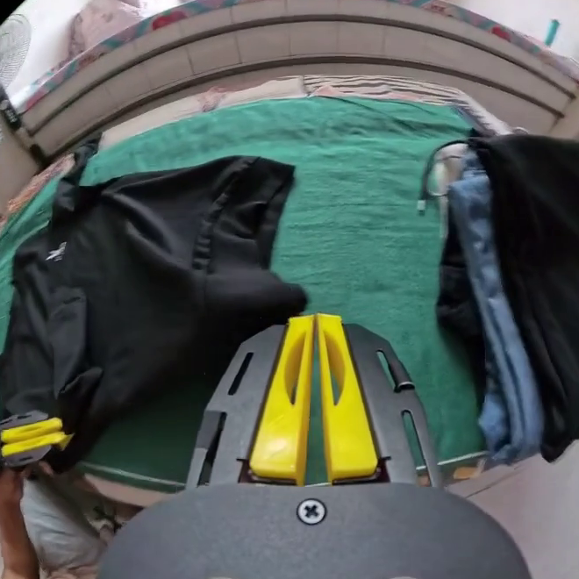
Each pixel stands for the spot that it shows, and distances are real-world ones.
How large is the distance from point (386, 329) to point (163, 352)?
384 millimetres

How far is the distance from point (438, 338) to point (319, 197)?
365 mm

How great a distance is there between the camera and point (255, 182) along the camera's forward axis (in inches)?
20.48

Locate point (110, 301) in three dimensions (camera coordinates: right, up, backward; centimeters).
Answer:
(-38.7, -1.2, -45.8)

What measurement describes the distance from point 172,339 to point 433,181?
64.7 cm

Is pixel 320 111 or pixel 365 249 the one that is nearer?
pixel 365 249

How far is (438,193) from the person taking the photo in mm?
482

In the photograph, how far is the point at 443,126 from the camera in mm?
599

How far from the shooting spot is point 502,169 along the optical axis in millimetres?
260

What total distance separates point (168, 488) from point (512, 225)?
0.72m

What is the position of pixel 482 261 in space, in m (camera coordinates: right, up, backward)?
(0.299, 0.054, -0.312)

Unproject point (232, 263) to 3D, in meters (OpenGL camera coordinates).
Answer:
(-0.106, 0.049, -0.450)

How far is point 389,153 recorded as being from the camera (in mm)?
554

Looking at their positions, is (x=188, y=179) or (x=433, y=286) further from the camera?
(x=188, y=179)

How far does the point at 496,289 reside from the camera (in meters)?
0.29

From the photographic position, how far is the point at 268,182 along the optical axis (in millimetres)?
520

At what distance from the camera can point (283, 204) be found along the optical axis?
504mm

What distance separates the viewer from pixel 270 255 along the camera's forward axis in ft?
1.51

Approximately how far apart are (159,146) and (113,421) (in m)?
0.79

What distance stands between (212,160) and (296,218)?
1.098 ft

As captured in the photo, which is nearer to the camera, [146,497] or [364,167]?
[146,497]
